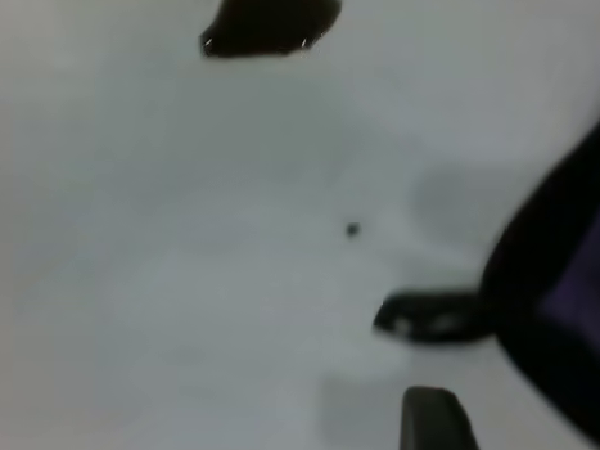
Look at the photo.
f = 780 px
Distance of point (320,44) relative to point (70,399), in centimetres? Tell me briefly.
The distance separating point (70,399) and point (320,44) is roughly 15.6cm.
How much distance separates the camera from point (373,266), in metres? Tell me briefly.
The range from the camera to point (373,266) is 0.268m.
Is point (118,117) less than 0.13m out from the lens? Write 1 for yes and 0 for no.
0
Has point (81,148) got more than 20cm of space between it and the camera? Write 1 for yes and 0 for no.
1
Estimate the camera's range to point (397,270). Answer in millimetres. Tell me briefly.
The z-distance from the camera to point (397,270) is 267mm.
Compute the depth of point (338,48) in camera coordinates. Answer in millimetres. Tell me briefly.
Point (338,48) appears at a camera distance of 275mm.
